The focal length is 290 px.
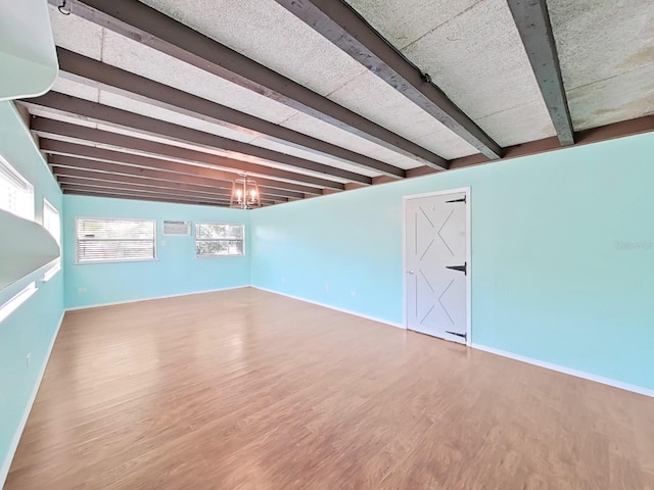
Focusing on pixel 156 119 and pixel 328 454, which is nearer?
pixel 328 454

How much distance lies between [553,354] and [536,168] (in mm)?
2019

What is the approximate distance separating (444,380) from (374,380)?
689 mm

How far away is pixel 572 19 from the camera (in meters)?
1.44

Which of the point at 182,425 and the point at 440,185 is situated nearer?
the point at 182,425

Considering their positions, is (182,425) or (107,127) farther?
(107,127)

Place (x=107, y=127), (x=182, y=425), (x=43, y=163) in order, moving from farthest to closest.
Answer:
(x=43, y=163), (x=107, y=127), (x=182, y=425)

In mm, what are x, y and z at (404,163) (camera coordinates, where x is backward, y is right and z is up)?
(-4000, 1064, 1121)

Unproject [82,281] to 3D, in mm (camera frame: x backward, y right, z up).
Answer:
(-5730, -4837, -717)

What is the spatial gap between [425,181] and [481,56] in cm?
257

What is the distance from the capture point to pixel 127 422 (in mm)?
2225

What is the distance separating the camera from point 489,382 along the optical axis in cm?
284

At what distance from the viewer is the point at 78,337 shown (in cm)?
405

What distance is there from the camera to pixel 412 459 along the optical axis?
1.89 meters

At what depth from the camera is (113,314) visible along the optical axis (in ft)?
17.3

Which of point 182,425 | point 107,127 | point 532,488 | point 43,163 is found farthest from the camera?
point 43,163

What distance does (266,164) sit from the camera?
12.9ft

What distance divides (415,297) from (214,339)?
2.93 meters

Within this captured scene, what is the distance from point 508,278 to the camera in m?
3.41

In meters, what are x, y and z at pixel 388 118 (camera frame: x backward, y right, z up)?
(-2.48, 0.53, 1.08)

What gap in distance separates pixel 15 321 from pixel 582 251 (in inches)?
193

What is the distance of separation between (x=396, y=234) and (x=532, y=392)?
2.55 meters

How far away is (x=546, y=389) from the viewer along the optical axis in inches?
107
